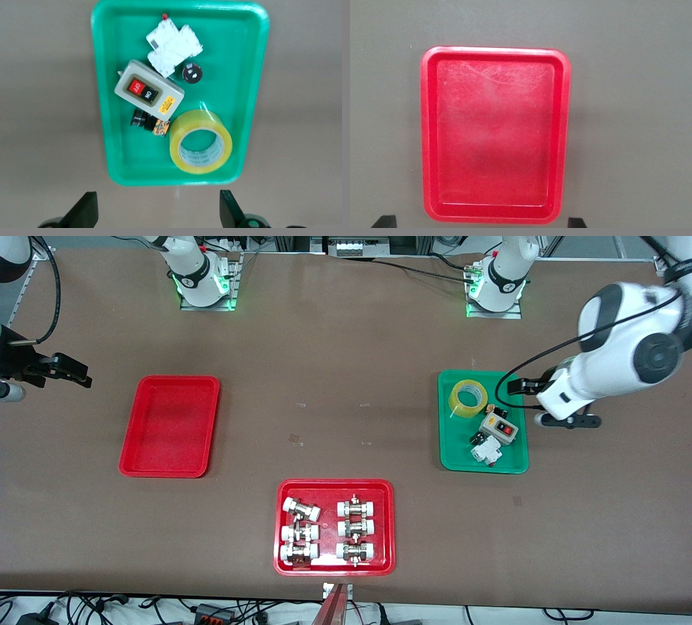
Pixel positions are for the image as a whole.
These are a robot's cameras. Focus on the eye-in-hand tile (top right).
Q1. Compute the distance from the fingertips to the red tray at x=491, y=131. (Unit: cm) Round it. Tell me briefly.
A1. My estimate: 39 cm.

